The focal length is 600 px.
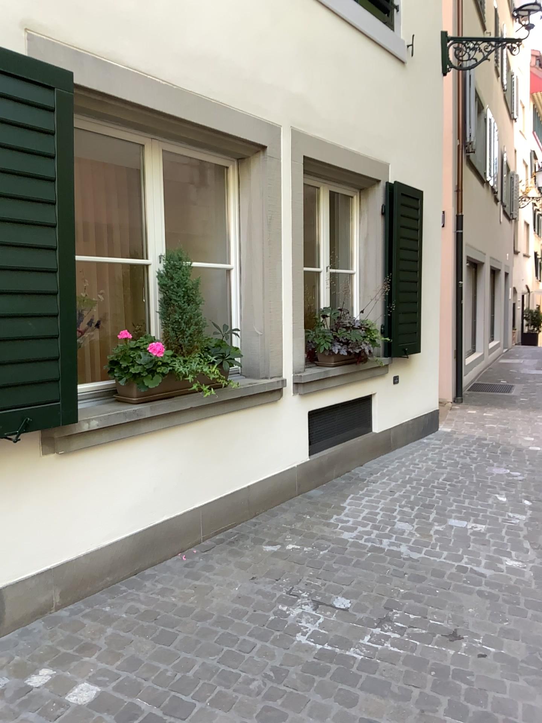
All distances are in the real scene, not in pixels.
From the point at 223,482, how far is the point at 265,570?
706 millimetres

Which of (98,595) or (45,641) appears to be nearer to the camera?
(45,641)

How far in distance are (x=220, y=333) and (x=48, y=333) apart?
4.71 feet

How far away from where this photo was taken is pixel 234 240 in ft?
13.1

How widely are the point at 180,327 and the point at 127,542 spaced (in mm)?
1187

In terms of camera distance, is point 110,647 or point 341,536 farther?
point 341,536

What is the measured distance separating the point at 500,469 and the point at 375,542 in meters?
1.86

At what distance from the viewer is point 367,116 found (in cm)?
493

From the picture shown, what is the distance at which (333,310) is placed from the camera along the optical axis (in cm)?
499

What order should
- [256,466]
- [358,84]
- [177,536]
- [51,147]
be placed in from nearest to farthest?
[51,147], [177,536], [256,466], [358,84]

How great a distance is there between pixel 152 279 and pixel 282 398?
51.0 inches

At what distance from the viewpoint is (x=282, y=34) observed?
3967 millimetres

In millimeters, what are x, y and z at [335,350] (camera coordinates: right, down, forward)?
(500, -72, 4723)

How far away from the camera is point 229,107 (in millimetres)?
3586

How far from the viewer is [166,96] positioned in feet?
10.4

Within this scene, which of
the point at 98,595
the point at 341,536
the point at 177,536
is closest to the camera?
the point at 98,595

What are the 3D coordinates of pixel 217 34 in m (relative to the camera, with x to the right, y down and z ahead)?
(-0.31, -1.86, 3.45)

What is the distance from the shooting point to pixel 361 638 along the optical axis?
2604mm

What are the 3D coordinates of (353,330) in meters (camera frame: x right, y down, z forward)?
(0.67, -0.24, 4.98)

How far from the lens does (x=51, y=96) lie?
2447 millimetres

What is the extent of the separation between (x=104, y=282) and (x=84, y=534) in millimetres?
2012

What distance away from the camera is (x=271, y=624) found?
267 cm

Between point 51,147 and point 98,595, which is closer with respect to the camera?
point 51,147
